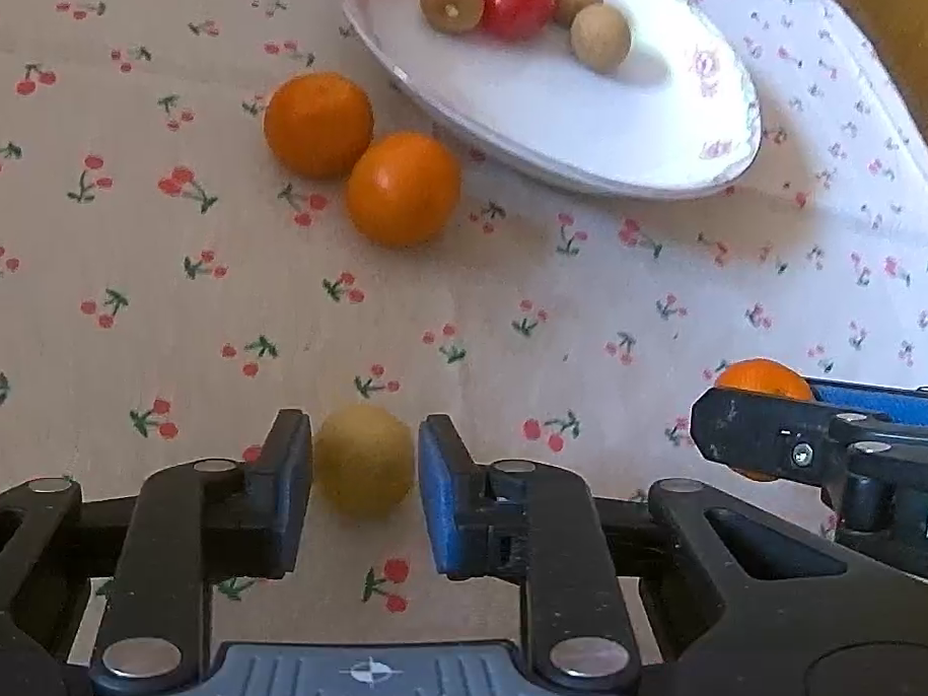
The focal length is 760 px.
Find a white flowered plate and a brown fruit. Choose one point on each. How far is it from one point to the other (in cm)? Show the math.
White flowered plate: at (667, 128), depth ≈ 29.5 cm
Brown fruit: at (453, 4), depth ≈ 28.0 cm
Difference across the image ≈ 10.1 cm
Depth difference = 29.5 − 28.0 = 1.5 cm
Straight-line distance = √(difference across the image² + depth difference²) = √(10.1² + 1.5²) = 10.2 cm
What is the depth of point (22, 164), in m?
0.211
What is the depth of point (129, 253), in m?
0.205
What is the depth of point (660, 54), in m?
0.321
